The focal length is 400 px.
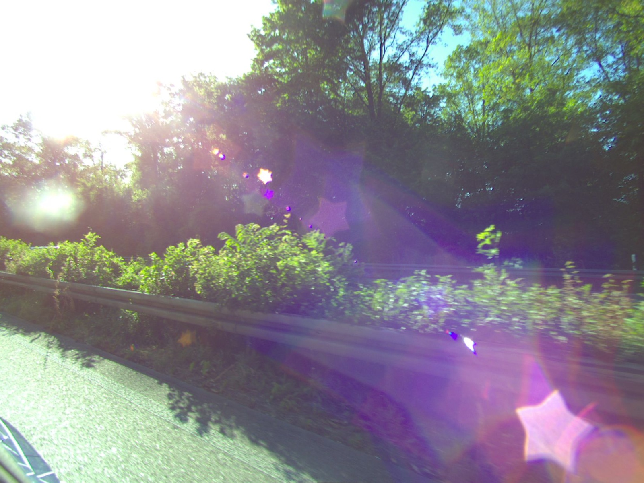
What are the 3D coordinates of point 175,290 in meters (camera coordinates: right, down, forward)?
(-3.08, 1.00, 8.53)

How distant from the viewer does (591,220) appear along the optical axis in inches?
681

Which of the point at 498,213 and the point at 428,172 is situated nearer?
the point at 498,213

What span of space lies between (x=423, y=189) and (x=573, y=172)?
6641 mm

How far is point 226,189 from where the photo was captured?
49085mm

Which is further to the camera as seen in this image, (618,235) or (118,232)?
(118,232)

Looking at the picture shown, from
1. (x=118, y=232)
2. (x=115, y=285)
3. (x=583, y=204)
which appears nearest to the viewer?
(x=115, y=285)

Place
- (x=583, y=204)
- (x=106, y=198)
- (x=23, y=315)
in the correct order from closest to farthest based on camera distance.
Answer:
(x=23, y=315)
(x=583, y=204)
(x=106, y=198)

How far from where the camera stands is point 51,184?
3074 inches

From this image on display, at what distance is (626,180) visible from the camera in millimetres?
18950

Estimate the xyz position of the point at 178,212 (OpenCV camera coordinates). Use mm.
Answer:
(-15149, -3000, 42961)

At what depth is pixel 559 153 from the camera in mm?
17511

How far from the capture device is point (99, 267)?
27.7ft

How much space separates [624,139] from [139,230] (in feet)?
130

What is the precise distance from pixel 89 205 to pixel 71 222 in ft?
14.5

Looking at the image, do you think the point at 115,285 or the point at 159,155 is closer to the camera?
the point at 115,285

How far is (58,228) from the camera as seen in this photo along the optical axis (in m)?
54.4

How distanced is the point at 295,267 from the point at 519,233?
17.5m

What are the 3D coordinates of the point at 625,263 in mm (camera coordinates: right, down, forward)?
(12623, 884, 16441)

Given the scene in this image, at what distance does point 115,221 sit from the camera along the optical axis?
1744 inches

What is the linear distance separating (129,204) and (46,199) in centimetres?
4486

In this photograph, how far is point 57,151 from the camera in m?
78.1

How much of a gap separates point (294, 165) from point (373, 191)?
5023 millimetres
